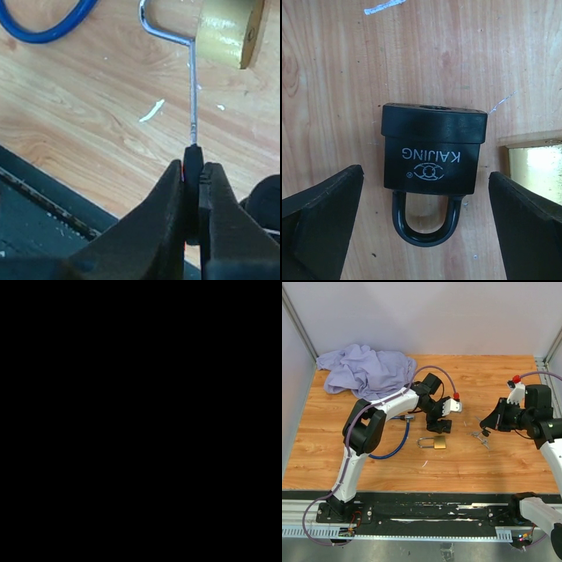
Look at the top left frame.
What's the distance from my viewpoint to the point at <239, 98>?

38.1 centimeters from the camera.

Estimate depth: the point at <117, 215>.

48.2 centimeters, roughly.

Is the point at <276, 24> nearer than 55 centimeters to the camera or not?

yes

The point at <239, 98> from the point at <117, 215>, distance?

Around 17.4 centimeters, point to point.

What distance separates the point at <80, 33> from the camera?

Around 49.2 centimeters.

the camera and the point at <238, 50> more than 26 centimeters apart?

yes

